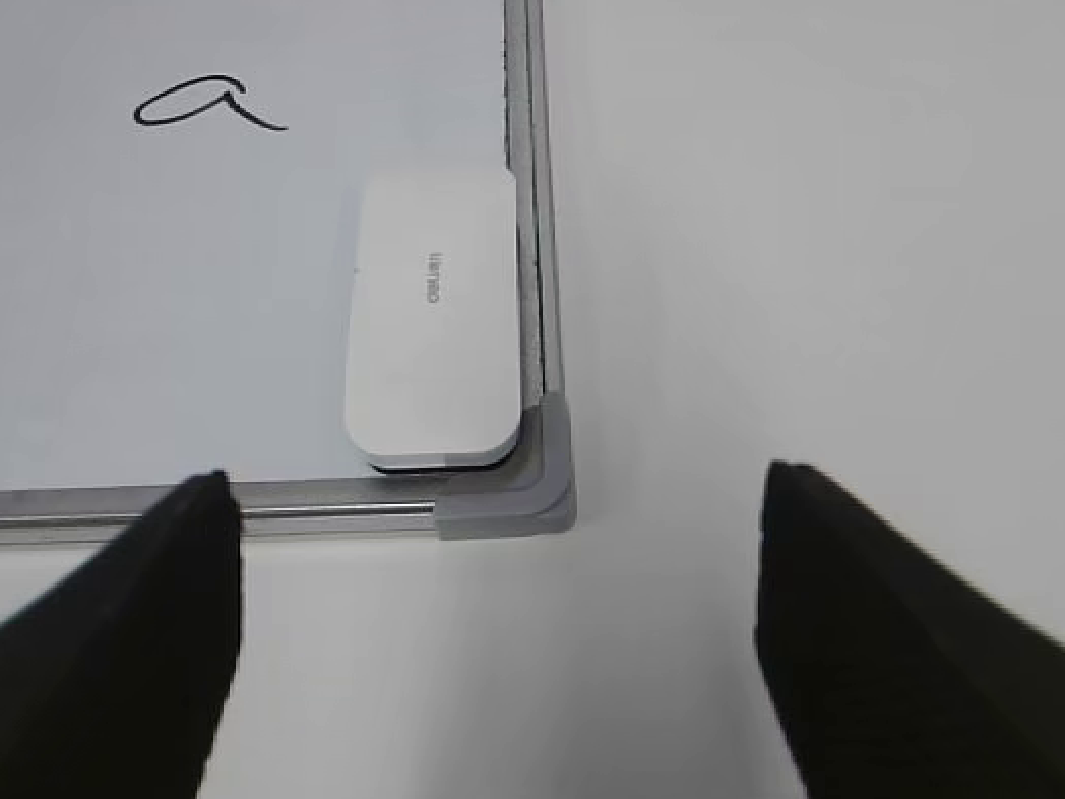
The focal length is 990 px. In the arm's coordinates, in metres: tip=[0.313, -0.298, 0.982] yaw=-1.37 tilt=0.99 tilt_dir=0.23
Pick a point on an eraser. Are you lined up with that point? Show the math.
Eraser: pixel (435, 316)
Spot straight below the gripper: (509, 791)
Offset right in the picture ≈ -0.024 m
Offset up in the picture ≈ 0.149 m
Picture right, in the arm's axes = (cos(yaw), sin(yaw)) = (cos(-1.37), sin(-1.37)) = (0.199, -0.980)
Picture up, in the arm's axes = (-sin(yaw), cos(yaw)) = (0.980, 0.199)
Move = offset right × picture right + offset up × picture up = -0.024 × (0.199, -0.980) + 0.149 × (0.980, 0.199) = (0.141, 0.053) m
New position = tip + move = (0.313, -0.298) + (0.141, 0.053) = (0.454, -0.245) m
Length of the move = √(0.141² + 0.053²) = 0.151 m
Lined up (within 0.02 m)? 0.151 ≥ 0.02, so no
